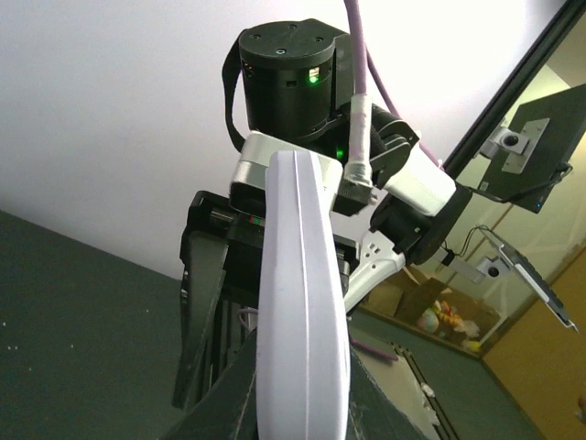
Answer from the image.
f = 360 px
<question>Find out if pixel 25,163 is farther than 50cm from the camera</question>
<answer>Yes</answer>
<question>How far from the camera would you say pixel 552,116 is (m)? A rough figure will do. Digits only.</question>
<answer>0.68</answer>
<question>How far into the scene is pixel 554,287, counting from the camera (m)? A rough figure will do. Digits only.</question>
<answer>3.32</answer>
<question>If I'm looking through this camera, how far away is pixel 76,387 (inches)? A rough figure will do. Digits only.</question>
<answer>17</answer>
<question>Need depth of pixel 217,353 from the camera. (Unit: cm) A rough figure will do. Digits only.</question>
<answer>60</answer>
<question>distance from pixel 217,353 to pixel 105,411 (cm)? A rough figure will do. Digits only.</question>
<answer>20</answer>
